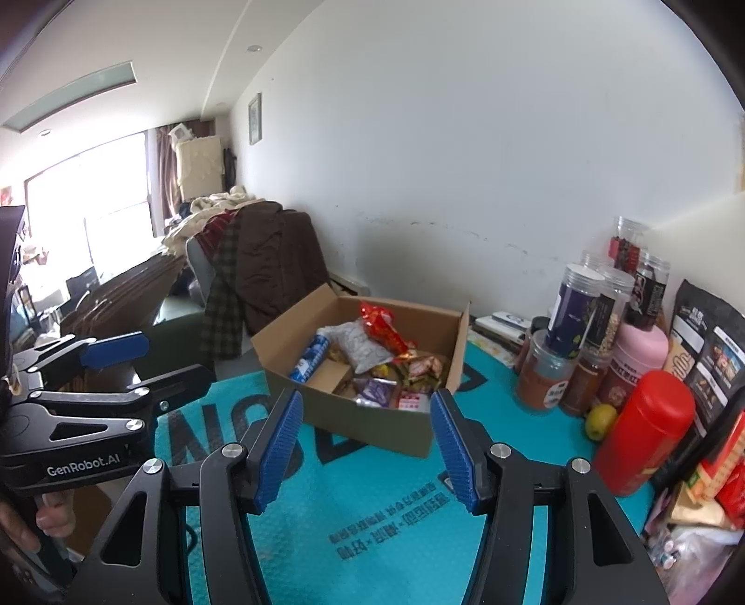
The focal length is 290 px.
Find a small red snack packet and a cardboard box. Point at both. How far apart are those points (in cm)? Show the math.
Small red snack packet: at (376, 318), depth ≈ 41.7 cm
Cardboard box: at (438, 330), depth ≈ 48.9 cm
Gap across the image ≈ 11.3 cm
Depth gap = 48.9 − 41.7 = 7.2 cm
Distance = √(gap across the image² + depth gap²) = √(11.3² + 7.2²) = 13.4 cm
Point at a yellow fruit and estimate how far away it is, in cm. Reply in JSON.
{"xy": [601, 419], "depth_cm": 28.7}
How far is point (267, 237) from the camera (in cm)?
85.1
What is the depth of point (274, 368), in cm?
37.8
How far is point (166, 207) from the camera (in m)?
2.440
